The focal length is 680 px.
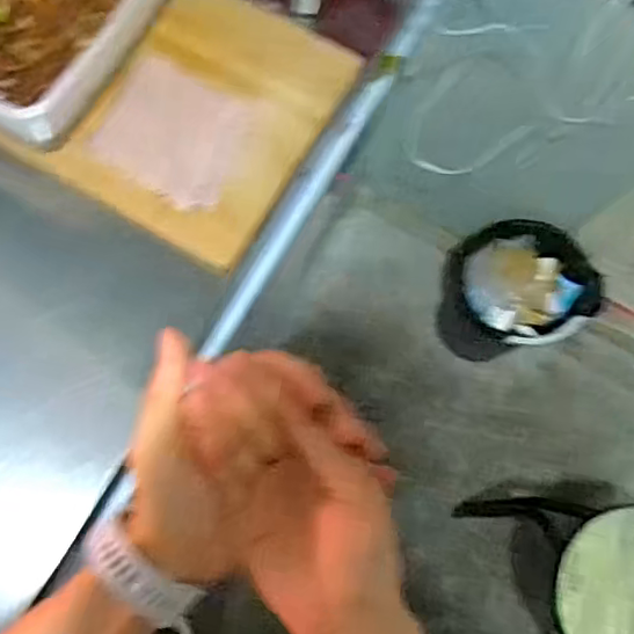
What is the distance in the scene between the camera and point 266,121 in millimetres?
731

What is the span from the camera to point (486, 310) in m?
1.402

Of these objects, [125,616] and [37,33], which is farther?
[37,33]

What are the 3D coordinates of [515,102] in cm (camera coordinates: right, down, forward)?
(29.7, -32.8, 114.2)

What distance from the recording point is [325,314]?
1706 millimetres

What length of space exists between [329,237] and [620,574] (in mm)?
926

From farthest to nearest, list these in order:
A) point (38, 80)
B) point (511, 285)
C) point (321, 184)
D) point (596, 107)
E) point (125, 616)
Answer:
point (511, 285)
point (596, 107)
point (321, 184)
point (38, 80)
point (125, 616)

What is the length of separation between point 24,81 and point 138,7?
14.7 centimetres

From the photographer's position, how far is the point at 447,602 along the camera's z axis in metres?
1.469

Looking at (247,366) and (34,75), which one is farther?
(34,75)

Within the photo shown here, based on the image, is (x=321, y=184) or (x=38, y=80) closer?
(x=38, y=80)

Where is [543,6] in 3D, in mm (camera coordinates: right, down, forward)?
(306, -431, 1047)

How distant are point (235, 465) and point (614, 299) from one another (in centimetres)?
153.1

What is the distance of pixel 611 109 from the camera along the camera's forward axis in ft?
3.566

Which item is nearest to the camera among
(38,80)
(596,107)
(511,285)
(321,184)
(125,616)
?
(125,616)

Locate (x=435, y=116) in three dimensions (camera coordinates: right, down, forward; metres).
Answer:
(0.186, -0.329, 1.199)

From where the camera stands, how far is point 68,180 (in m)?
0.698

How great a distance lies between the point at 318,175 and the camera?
0.945 metres

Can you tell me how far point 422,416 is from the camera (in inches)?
60.40

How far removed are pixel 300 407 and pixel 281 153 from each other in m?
0.451

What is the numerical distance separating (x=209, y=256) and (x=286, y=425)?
41.2cm

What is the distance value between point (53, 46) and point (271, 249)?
1.162 ft

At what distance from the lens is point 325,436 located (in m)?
0.346
